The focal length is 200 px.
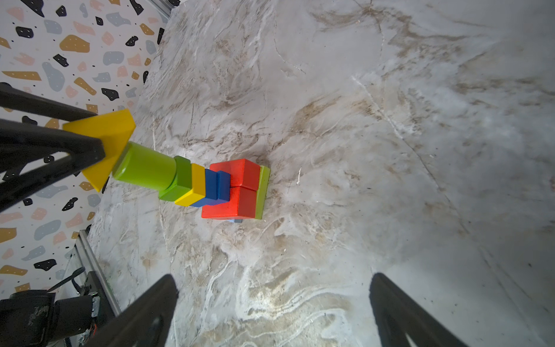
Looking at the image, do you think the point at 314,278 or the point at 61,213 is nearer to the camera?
the point at 314,278

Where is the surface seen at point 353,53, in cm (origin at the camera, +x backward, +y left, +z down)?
(-22.7, -8.7, -12.9)

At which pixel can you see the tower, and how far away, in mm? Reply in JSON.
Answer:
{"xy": [237, 191], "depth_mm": 213}

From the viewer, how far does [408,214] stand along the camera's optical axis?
0.16 metres

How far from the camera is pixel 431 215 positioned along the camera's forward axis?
15.5cm

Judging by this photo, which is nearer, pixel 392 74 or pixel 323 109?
pixel 392 74

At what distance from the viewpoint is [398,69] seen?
19.5 centimetres

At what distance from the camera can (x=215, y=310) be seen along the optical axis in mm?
248

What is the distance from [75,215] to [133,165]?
2.288 ft

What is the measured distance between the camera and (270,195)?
24.3cm

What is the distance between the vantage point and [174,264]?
0.31m

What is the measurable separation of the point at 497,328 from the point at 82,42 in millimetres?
902

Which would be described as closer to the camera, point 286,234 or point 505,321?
point 505,321

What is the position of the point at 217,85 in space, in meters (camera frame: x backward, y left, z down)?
(-0.370, 0.114, -0.155)

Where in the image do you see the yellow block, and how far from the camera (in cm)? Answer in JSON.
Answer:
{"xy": [101, 130], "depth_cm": 13.4}

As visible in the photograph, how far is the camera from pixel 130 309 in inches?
2.78

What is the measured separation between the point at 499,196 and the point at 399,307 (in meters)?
0.13

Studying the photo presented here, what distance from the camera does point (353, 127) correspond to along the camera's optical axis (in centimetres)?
20.6

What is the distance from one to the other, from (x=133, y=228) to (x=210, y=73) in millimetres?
346
